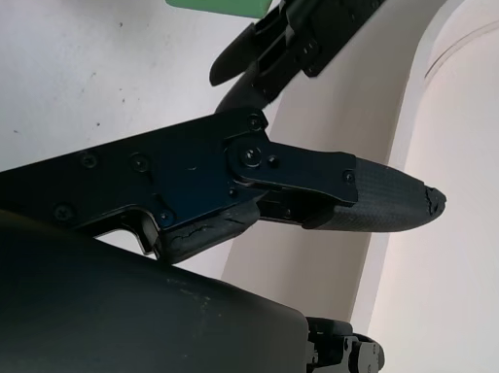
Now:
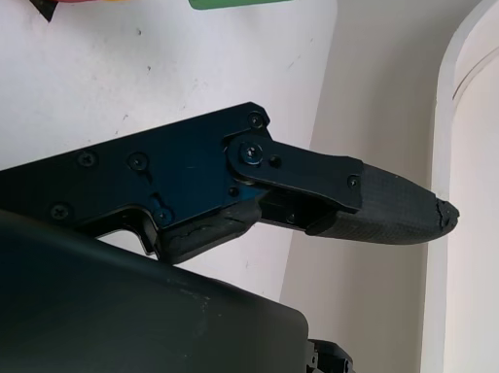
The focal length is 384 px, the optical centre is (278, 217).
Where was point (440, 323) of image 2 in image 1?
[371, 289]
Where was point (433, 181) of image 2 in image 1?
[390, 159]
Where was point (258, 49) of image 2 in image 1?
hidden
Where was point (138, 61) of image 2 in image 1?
[110, 17]
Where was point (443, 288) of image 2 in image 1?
[380, 258]
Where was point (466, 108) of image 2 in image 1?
[437, 86]
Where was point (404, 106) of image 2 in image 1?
[378, 76]
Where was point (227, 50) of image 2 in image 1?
hidden
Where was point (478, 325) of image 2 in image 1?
[406, 292]
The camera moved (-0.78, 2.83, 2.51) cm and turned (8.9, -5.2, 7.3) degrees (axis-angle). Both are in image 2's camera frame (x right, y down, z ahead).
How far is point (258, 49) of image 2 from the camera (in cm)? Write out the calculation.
Match in image 1: hidden, so can't triangulate
Depth by eye: about 45.0 cm
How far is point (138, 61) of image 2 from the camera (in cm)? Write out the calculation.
Match in image 1: (110, 17)
Lens distortion: small
Corrected for the turn = (110, 17) rotated by (-8.9, 5.2, -7.3) degrees = (141, 111)
Shift in y = 111 - 61 = 50 px
Pixels from centre = 111 - 217 = -106 px
Depth = (focal length * move down - pixels from centre * move ahead) / shift = (384 * 2.83 - (-106) * 2.51) / 50 = (1086.72 - (-266.06)) / 50 = 1352.78 / 50 = 27.1 cm
